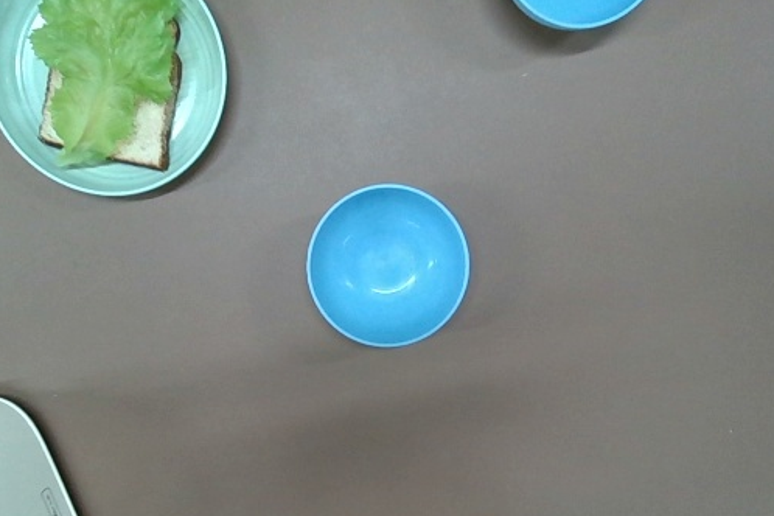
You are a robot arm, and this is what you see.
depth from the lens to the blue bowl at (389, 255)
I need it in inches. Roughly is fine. Approx. 21 inches.
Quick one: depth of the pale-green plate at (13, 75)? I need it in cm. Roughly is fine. Approx. 50 centimeters.
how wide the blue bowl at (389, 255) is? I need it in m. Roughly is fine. Approx. 0.14 meters.
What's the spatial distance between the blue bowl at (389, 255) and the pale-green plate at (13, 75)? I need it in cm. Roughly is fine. Approx. 35 centimeters.
